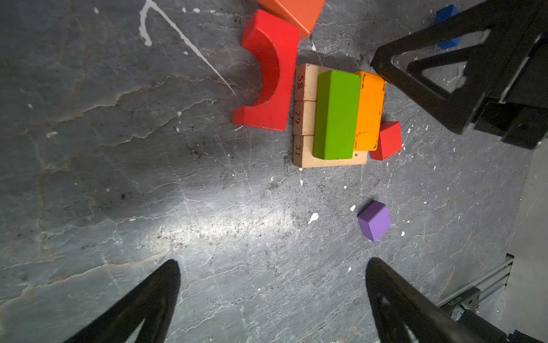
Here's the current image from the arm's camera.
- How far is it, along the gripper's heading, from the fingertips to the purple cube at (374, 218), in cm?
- 9.5cm
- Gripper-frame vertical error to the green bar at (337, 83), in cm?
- Up 7.3cm
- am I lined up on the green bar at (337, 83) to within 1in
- No
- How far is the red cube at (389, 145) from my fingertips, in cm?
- 17.0cm
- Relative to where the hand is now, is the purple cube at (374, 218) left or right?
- Right
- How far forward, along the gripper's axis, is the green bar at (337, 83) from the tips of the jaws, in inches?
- 3.4in
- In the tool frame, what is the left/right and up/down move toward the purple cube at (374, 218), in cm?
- Right 10.9cm / down 5.4cm
